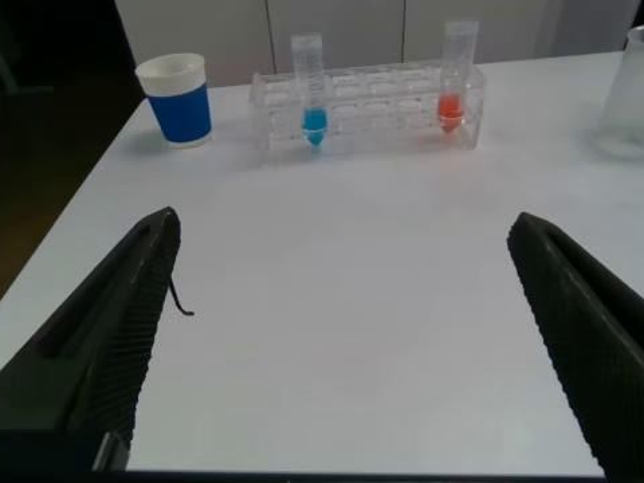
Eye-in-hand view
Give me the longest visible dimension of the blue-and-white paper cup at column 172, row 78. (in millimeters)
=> 105
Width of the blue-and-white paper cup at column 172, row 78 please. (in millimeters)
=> 63
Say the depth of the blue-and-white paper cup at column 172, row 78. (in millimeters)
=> 466
